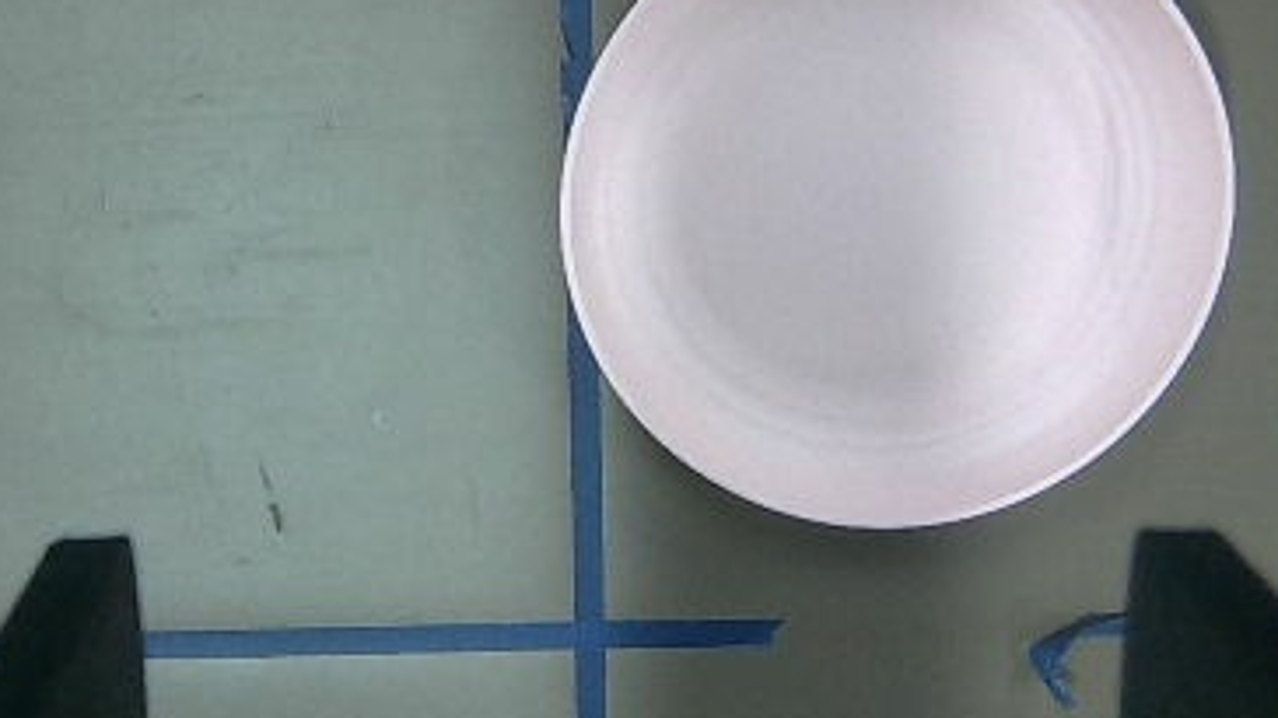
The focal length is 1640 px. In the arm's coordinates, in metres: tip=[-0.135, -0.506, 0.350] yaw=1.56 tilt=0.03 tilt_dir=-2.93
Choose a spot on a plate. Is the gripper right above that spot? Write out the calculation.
Plate: pixel (898, 180)
Going straight down, the gripper lands at: (584, 114)
Offset right in the picture ≈ 0.097 m
Offset up in the picture ≈ -0.024 m
Picture right, in the arm's axes = (cos(yaw), sin(yaw)) = (cos(1.56), sin(1.56)) = (0.011, 1.000)
Picture up, in the arm's axes = (-sin(yaw), cos(yaw)) = (-1.000, 0.011)
Move = offset right * picture right + offset up * picture up = 0.097 * (0.011, 1.000) + (-0.024) * (-1.000, 0.011) = (0.025, 0.097) m
Goal = tip + move = (-0.135, -0.506) + (0.025, 0.097) = (-0.110, -0.409) m
Distance to move = sqrt(0.025^2 + 0.097^2) = 0.100 m
Lined up (within 0.02 m)? 0.100 >= 0.02, so no
